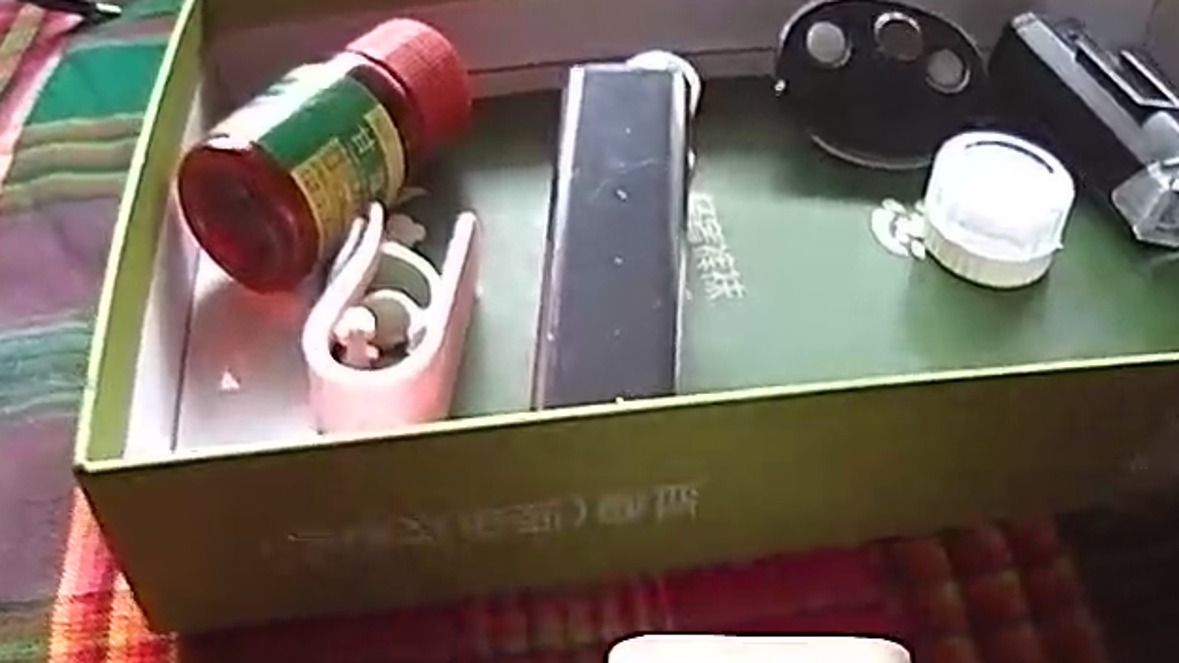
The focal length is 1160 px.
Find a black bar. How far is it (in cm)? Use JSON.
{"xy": [613, 234], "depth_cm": 18.0}
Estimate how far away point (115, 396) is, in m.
0.143
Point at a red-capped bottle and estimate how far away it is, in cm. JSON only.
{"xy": [321, 149], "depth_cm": 18.3}
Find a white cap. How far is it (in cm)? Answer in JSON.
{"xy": [999, 206], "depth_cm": 21.0}
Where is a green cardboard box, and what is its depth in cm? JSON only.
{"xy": [754, 517], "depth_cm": 16.4}
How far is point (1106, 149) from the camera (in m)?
0.230
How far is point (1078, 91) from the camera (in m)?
0.236
